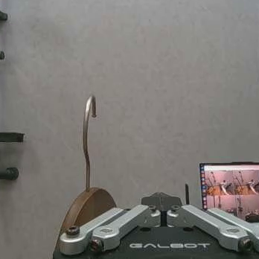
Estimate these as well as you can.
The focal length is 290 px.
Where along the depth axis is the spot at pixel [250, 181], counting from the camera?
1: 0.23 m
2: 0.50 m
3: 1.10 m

3

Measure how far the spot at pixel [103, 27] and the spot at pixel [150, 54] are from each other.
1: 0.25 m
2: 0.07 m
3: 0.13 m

1

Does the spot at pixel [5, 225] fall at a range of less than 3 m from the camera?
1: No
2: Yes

2

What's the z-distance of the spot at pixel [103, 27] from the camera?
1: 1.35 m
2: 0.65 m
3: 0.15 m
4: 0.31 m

1

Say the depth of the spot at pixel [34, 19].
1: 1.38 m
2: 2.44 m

1

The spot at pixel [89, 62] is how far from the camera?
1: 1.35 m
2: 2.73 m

1

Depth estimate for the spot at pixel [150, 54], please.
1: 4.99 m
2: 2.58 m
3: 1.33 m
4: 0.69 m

3

